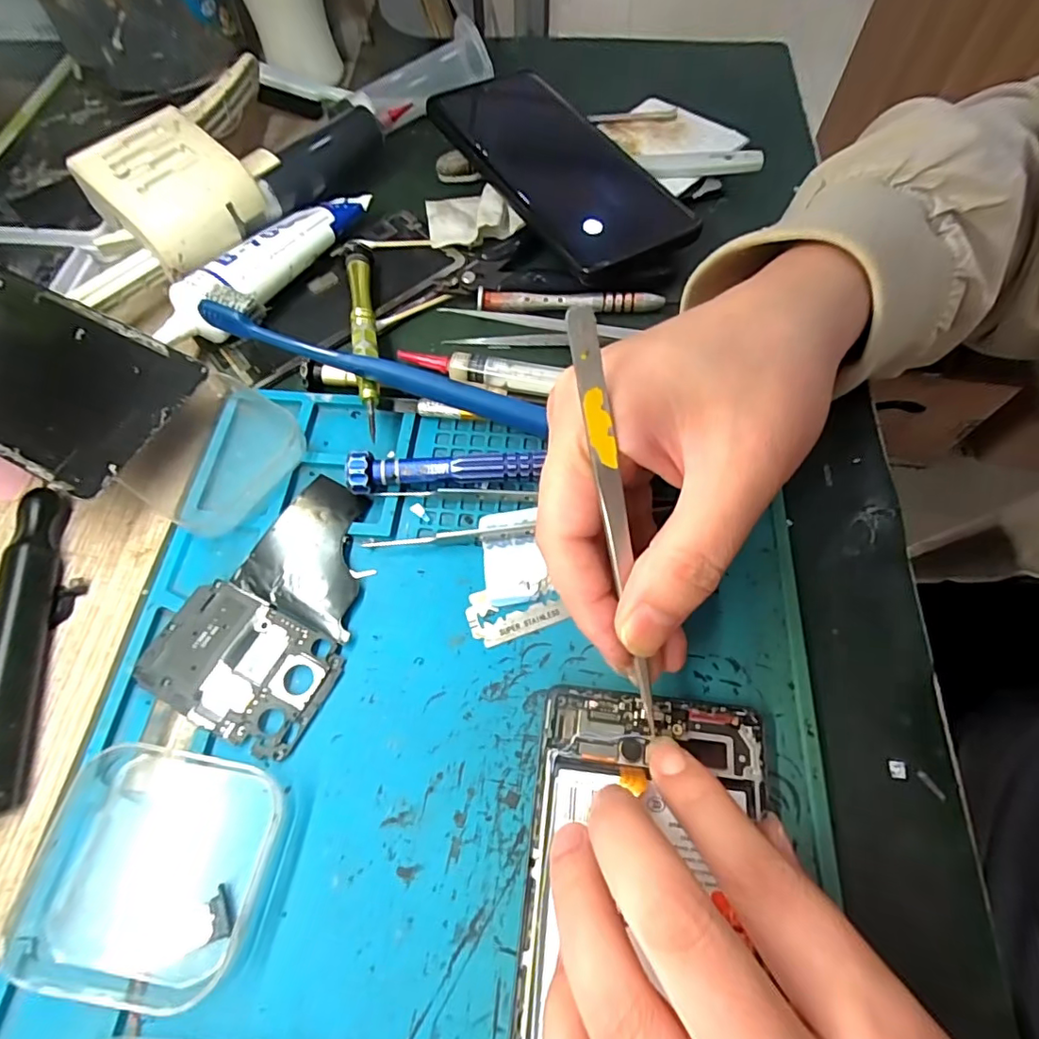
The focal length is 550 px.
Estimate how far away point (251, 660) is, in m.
0.20
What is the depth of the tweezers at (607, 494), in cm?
16.4
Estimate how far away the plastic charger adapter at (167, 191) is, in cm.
26.8
